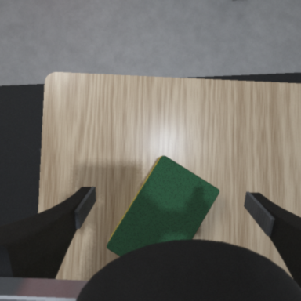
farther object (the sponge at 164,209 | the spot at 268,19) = spot at 268,19
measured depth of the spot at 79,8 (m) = 1.088
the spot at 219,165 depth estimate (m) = 0.233
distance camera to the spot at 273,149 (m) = 0.237
